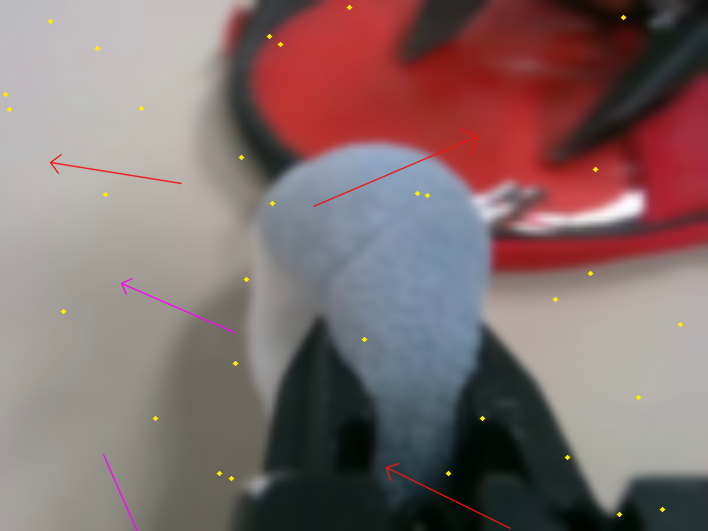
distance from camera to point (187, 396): 12.4 centimeters
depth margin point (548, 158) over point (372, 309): 9.1 centimeters
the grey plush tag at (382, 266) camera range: 6.6 centimeters
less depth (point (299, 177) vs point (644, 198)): point (299, 177)
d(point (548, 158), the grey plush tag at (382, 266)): 11.7 centimeters
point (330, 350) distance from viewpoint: 6.7 centimeters
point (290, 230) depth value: 8.2 centimeters
